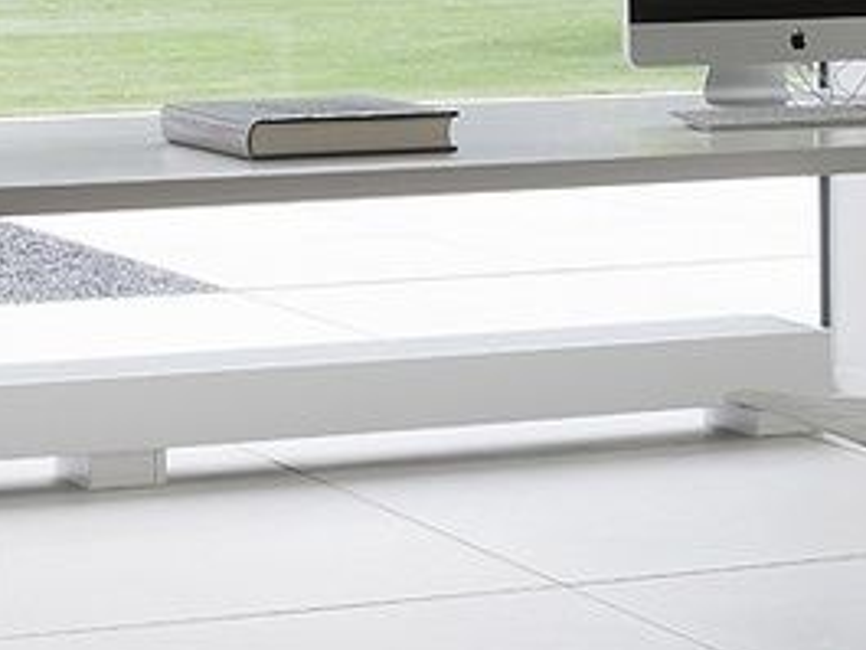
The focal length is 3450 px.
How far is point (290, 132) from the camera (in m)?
4.27
